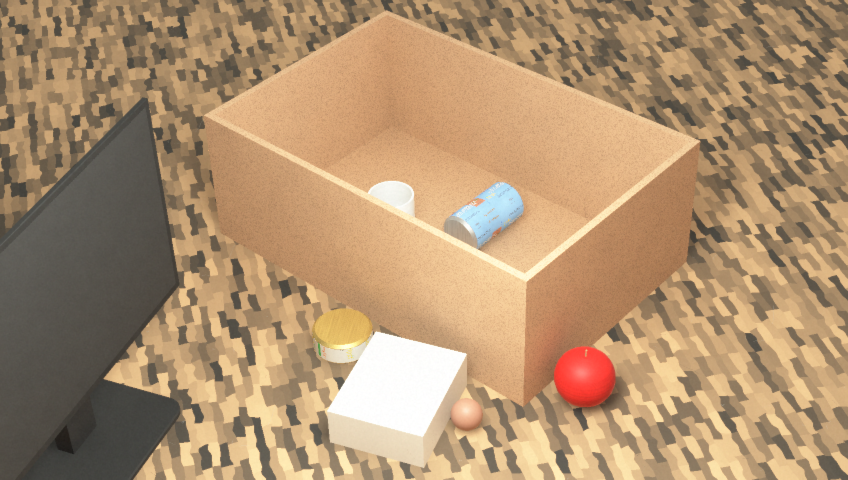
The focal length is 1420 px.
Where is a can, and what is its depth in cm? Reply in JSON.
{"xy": [341, 335], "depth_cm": 198.6}
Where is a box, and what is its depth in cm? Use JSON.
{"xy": [398, 399], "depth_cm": 185.0}
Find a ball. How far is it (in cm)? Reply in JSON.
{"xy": [466, 414], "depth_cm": 185.7}
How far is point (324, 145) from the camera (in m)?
2.328
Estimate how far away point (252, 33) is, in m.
2.717
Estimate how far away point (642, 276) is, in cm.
204.6
